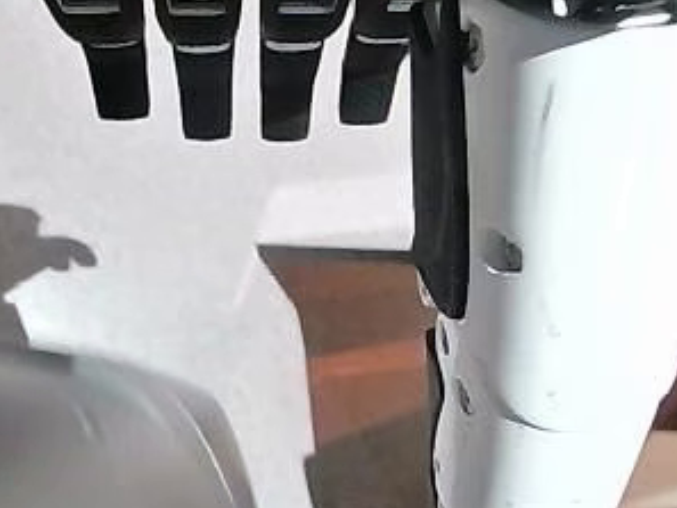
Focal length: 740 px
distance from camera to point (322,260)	0.67 m.
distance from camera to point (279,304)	0.65 m.
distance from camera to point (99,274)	0.57 m.
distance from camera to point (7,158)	0.55 m.
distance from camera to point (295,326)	0.65 m.
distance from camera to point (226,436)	0.61 m.
